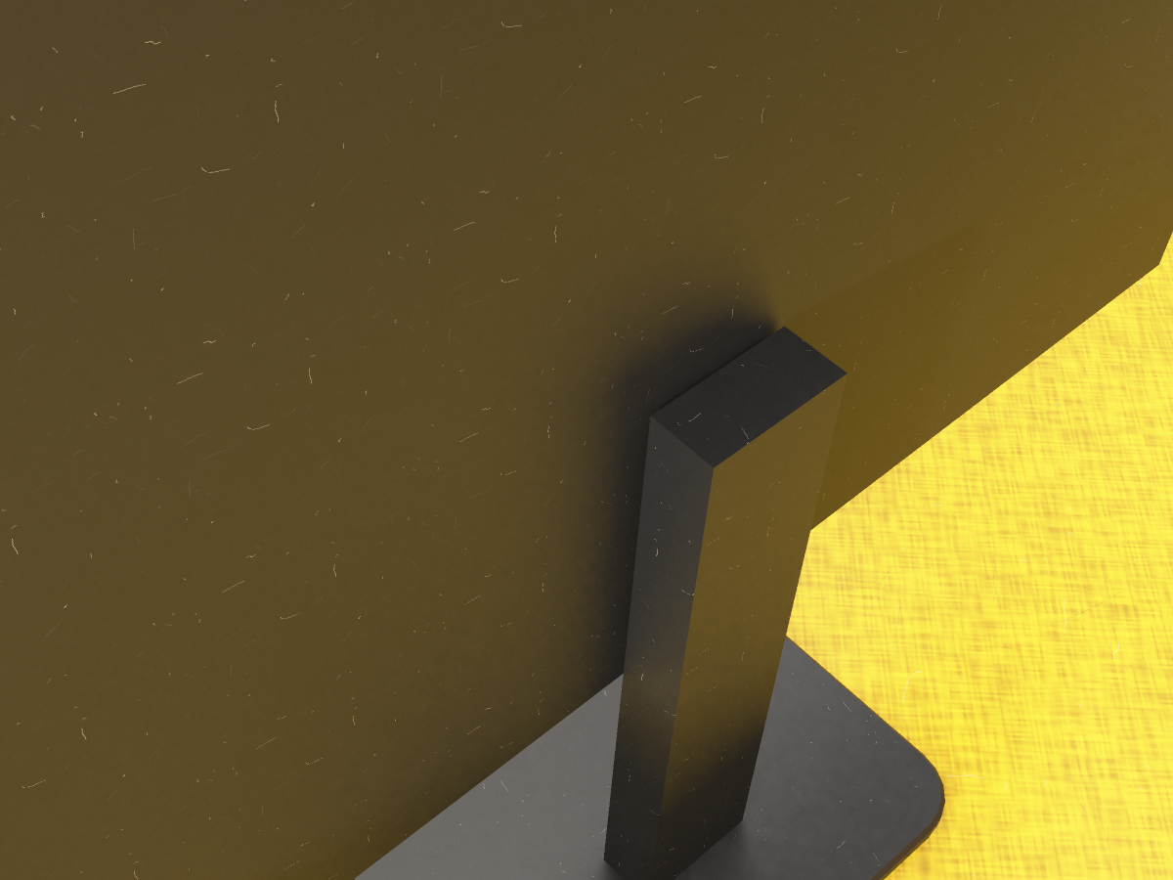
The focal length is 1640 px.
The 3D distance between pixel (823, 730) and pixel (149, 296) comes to 0.47m.
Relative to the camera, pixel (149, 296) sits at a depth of 0.30m.
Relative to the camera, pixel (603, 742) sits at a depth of 0.70m.
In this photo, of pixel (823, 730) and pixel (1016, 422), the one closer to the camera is pixel (823, 730).
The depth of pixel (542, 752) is 0.69m.
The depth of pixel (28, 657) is 0.33m.
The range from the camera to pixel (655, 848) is 0.62m.
